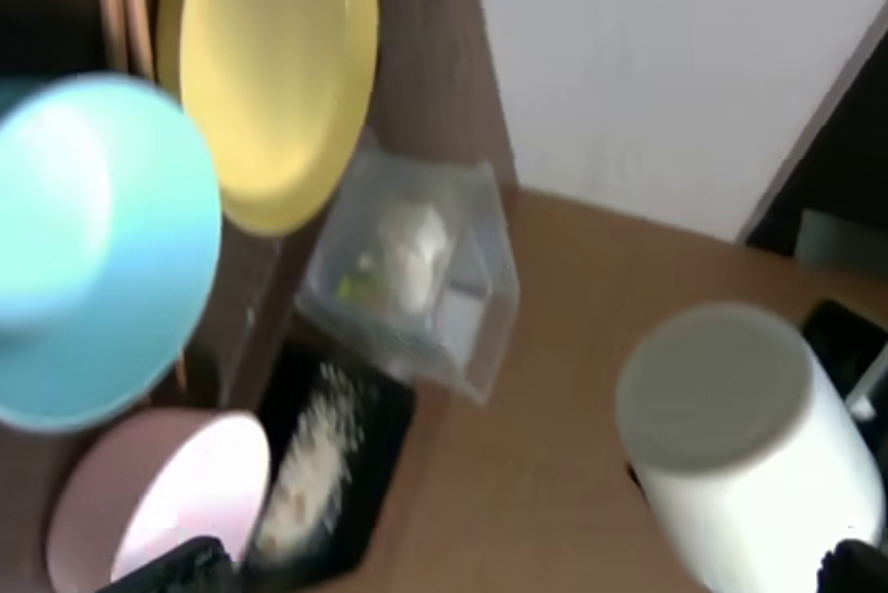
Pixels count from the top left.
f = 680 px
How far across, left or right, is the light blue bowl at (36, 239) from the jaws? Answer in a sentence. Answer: That's 18.1 cm left.
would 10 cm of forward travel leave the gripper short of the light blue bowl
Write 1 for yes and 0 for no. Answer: 1
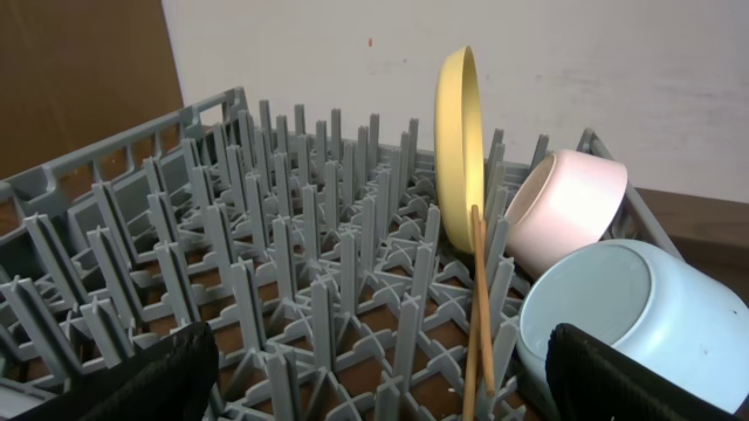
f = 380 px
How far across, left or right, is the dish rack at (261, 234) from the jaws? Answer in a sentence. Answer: That's 11.1 cm left.
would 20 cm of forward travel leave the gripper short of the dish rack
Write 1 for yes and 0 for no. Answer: 1
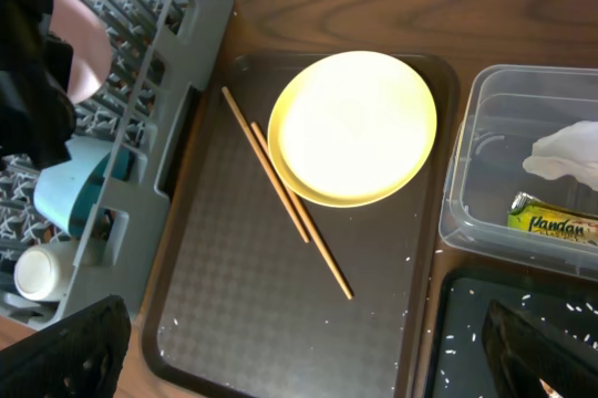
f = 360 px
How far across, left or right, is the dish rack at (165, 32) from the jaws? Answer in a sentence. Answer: That's 16.1 cm left.
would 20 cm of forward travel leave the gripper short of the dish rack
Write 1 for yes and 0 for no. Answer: 1
